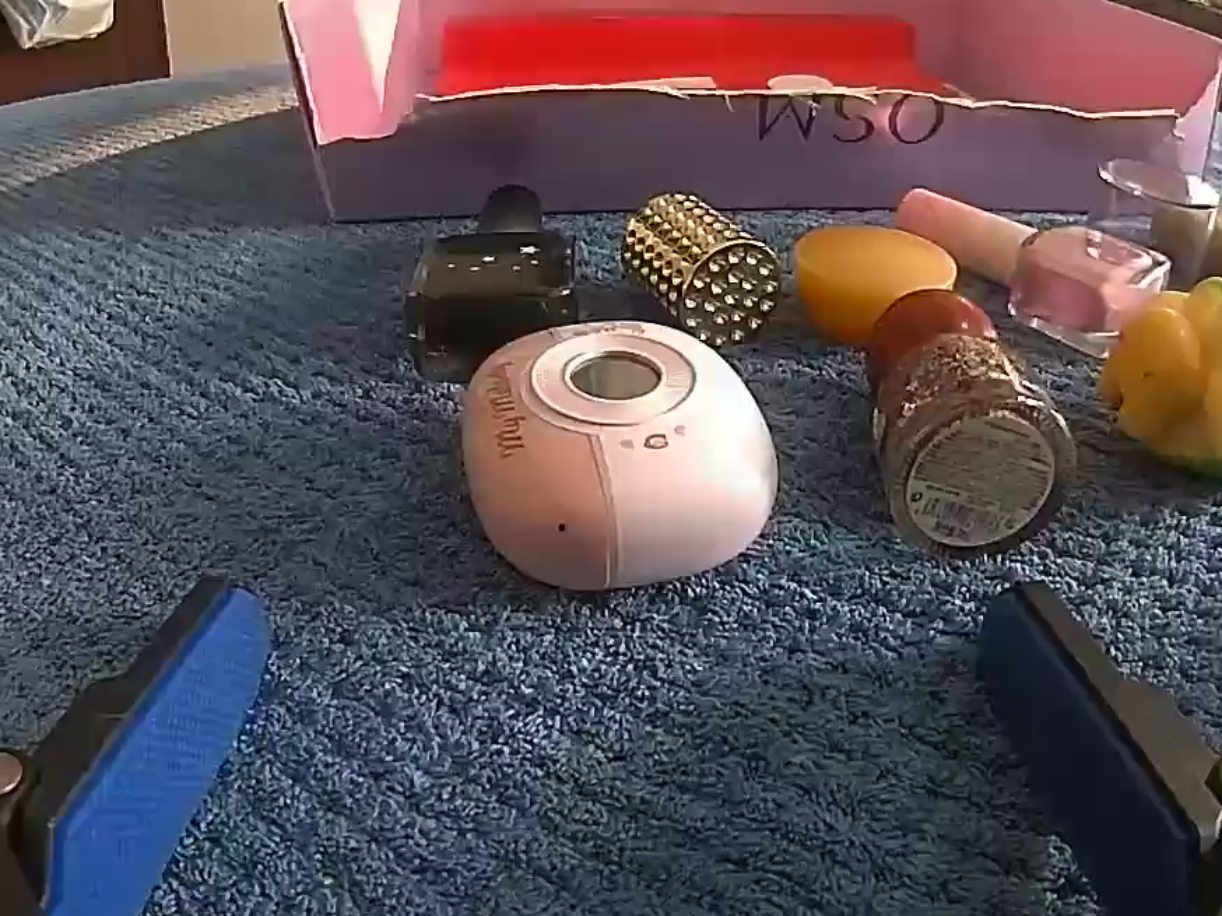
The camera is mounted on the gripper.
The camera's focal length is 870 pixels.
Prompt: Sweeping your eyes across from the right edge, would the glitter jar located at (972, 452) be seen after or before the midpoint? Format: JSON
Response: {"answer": "before"}

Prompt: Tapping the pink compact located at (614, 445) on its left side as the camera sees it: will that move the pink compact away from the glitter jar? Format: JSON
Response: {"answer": "no"}

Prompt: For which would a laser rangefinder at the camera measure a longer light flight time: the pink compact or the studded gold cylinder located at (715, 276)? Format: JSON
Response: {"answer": "the studded gold cylinder"}

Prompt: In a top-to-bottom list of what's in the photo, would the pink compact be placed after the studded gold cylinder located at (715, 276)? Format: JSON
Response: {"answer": "yes"}

